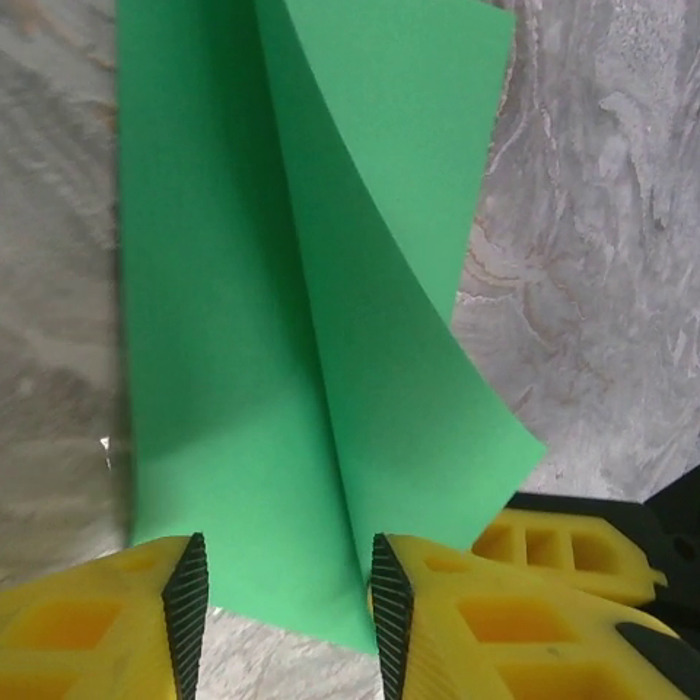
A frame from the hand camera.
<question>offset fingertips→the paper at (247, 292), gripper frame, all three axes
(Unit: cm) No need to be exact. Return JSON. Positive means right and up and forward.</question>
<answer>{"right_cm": -1, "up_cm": 4, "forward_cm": 3}</answer>
